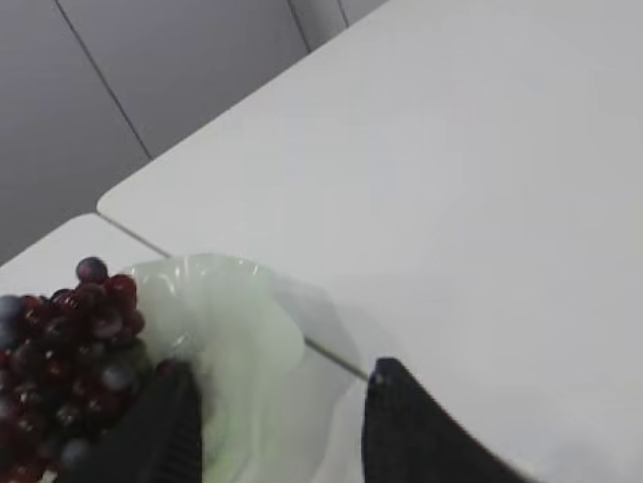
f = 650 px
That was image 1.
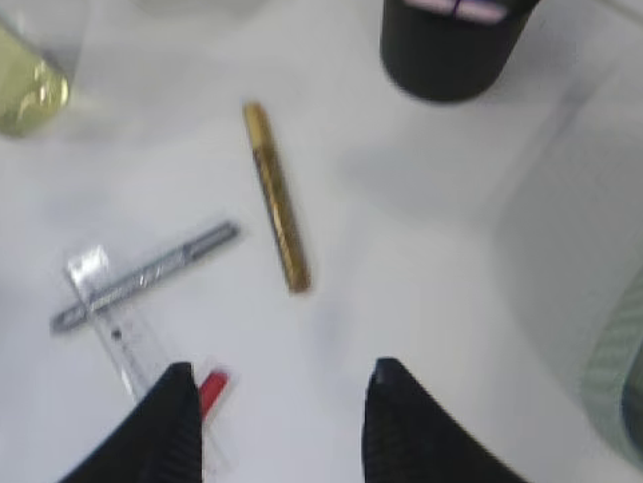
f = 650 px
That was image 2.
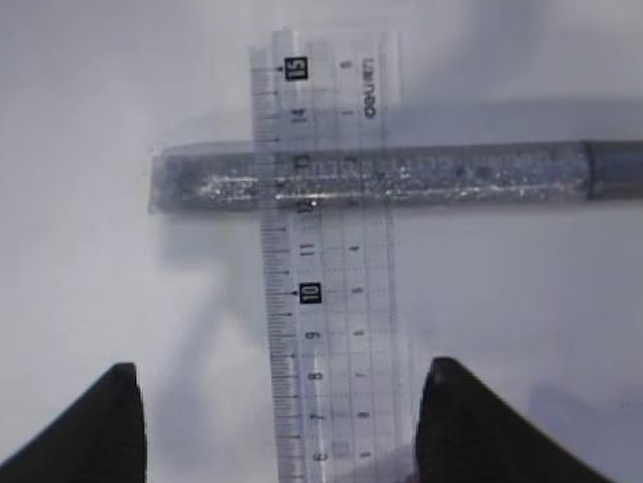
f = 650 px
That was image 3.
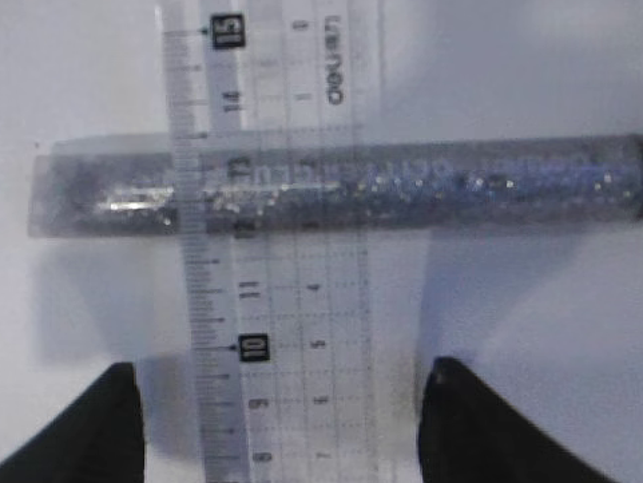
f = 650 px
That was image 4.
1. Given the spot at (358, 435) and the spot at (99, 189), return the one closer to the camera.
spot at (99, 189)
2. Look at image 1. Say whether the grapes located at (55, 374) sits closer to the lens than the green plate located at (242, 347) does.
yes
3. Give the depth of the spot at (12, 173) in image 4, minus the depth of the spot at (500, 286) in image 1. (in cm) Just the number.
-28.2
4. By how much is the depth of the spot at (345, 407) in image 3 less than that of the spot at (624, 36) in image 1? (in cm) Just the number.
41.3
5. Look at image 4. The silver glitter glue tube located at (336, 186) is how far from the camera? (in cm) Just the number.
10.7
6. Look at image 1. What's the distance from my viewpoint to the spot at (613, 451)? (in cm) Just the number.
29.8
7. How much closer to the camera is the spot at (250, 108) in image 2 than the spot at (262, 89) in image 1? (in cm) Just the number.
38.2
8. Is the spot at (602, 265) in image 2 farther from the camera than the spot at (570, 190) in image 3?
yes
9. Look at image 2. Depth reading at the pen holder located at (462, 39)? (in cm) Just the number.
33.0
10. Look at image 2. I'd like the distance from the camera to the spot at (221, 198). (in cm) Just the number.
41.4
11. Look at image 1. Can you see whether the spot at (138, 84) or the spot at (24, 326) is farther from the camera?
spot at (138, 84)
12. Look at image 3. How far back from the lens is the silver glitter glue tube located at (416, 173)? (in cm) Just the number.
14.9
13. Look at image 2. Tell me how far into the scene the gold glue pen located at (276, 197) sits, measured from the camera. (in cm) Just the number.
40.1
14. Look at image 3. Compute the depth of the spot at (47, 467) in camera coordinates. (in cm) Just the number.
8.1
